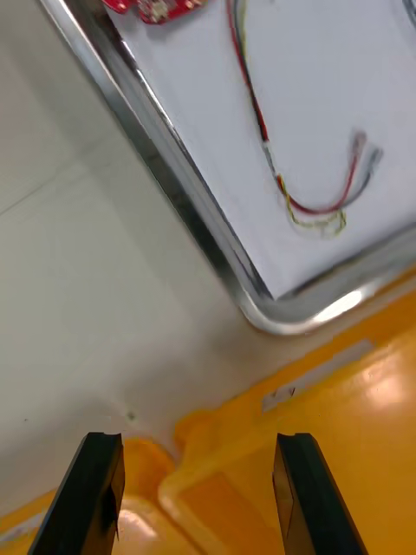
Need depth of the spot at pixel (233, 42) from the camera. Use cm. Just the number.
21.7
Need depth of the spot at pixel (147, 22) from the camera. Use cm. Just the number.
21.1
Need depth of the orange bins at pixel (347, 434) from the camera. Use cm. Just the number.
30.2
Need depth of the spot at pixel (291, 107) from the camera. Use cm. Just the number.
22.7
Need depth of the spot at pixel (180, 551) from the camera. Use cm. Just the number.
25.4
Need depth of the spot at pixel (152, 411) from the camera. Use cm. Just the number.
29.8
